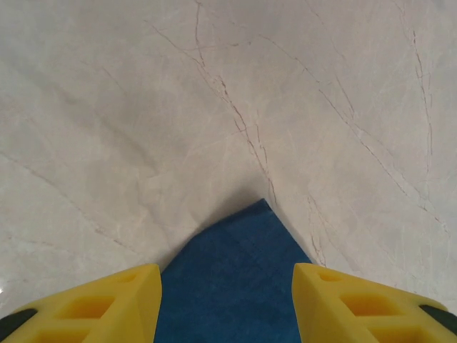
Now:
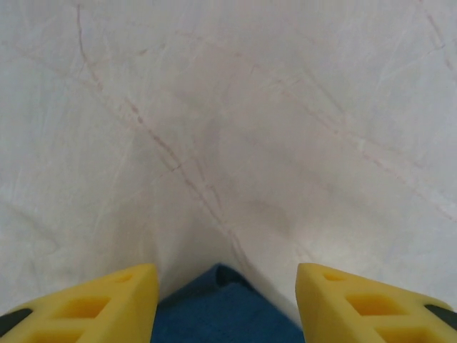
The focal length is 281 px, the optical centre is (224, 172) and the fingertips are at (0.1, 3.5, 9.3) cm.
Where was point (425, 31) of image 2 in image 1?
[413, 64]
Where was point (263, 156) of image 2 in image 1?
[299, 131]
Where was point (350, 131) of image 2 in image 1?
[355, 124]
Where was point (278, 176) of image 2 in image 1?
[305, 147]
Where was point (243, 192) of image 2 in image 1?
[281, 154]
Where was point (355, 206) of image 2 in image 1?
[348, 175]
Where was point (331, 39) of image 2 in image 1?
[355, 59]
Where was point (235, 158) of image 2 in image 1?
[281, 130]
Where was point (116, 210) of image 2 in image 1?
[199, 153]
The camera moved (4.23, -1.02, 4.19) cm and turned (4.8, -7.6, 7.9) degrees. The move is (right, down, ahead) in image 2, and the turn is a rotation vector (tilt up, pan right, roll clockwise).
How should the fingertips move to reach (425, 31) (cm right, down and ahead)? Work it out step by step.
Same point in image 1: (413, 64)
Lens distortion: small
Without the rotation = (413, 64) rotated by (-4.8, 7.6, -7.9) degrees = (448, 52)
Disparity in x = 448 − 425 = 23 px
Pixels from centre = 448 − 224 = 224 px
Depth = (focal length × move right − pixels from centre × move ahead) / disparity = (281 × 4.23 − 224 × 4.19) / 23 = (1188.63 − 938.56) / 23 = 250.07 / 23 = 10.9 cm
Right of the camera = (x − centre x) × depth / focal length = (425 − 224) × 10.9 / 281 = 7.8 cm
Down from the camera = (y − centre y) × depth / focal length = (31 − 172) × 10.9 / 281 = -5.5 cm
Offset = (right, down, depth) − fingertips = (7.8, -5.5, 10.9) − (0.1, 3.5, 9.3) = (7.7, -9.0, 1.6) cm
Between the fingers? no
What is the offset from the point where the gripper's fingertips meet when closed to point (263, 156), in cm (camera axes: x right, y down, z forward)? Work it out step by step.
Same point in image 1: (299, 131)
Lens distortion: small
Without the rotation = (299, 131) rotated by (-4.8, 7.6, -7.9) degrees = (334, 141)
Disparity in x = 334 − 263 = 71 px
Pixels from centre = 334 − 224 = 110 px
Depth = (focal length × move right − pixels from centre × move ahead) / disparity = (281 × 4.23 − 110 × 4.19) / 71 = (1188.63 − 460.9) / 71 = 727.73 / 71 = 10.2 cm
Right of the camera = (x − centre x) × depth / focal length = (263 − 224) × 10.2 / 281 = 1.4 cm
Down from the camera = (y − centre y) × depth / focal length = (156 − 172) × 10.2 / 281 = -0.6 cm
Offset = (right, down, depth) − fingertips = (1.4, -0.6, 10.2) − (0.1, 3.5, 9.3) = (1.3, -4.1, 0.9) cm
Between the fingers? no
